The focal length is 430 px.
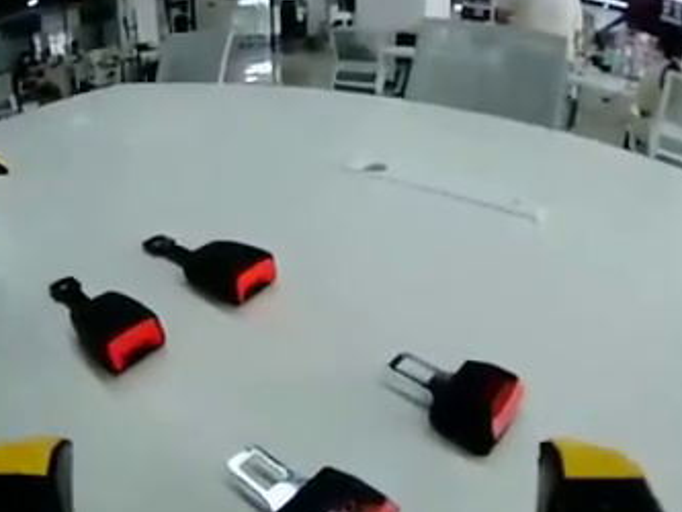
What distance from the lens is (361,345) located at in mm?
310

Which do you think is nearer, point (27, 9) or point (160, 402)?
point (160, 402)

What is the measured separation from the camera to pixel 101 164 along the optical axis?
66.1 cm

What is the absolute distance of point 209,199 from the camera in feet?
1.737

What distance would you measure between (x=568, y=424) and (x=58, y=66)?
6.431 meters

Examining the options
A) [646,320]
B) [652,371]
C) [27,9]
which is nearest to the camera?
[652,371]

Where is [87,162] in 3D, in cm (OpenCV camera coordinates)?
(-45.6, -17.2, 67.7)

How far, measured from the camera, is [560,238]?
472 millimetres

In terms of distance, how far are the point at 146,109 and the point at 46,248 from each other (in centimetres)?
83.1

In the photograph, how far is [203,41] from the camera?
1567 millimetres

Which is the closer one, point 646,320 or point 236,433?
point 236,433

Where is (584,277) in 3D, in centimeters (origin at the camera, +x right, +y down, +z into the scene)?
(25.5, 2.2, 40.0)

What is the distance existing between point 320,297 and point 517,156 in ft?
1.873

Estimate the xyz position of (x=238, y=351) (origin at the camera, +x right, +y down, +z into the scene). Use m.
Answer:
(-0.072, 0.068, 0.298)

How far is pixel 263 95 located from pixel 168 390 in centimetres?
109.9

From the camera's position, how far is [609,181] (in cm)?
67.9

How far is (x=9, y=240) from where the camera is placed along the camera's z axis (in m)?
0.425

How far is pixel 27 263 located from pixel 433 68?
1.137m

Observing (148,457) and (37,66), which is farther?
(37,66)

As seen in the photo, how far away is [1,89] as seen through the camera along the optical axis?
11.063ft

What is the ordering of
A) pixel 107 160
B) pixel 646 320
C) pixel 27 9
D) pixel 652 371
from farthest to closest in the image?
pixel 27 9 → pixel 107 160 → pixel 646 320 → pixel 652 371

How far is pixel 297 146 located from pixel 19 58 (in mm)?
6532

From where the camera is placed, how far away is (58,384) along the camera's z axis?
25.0cm
